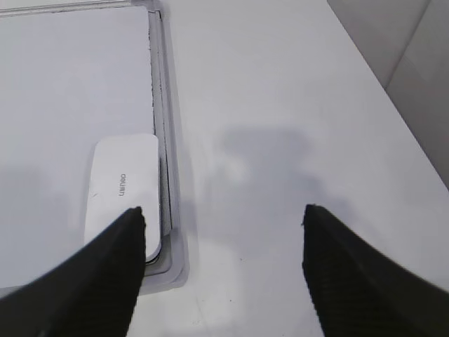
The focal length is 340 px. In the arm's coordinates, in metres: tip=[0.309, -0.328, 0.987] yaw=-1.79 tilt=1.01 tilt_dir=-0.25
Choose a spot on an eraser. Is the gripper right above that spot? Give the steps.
Eraser: pixel (123, 190)
Where the gripper would land: (209, 316)
Error right in the picture ≈ -0.075 m
Error up in the picture ≈ 0.095 m
Picture right, in the arm's axes = (cos(yaw), sin(yaw)) = (cos(-1.79), sin(-1.79)) = (-0.217, -0.976)
Picture up, in the arm's axes = (-sin(yaw), cos(yaw)) = (0.976, -0.217)
Move = error right * picture right + error up * picture up = -0.075 * (-0.217, -0.976) + 0.095 * (0.976, -0.217) = (0.109, 0.053) m
Target = tip + move = (0.309, -0.328) + (0.109, 0.053) = (0.418, -0.275) m
Distance to move = sqrt(0.109^2 + 0.053^2) = 0.121 m
Lined up (within 0.02 m)? 0.121 >= 0.02, so no
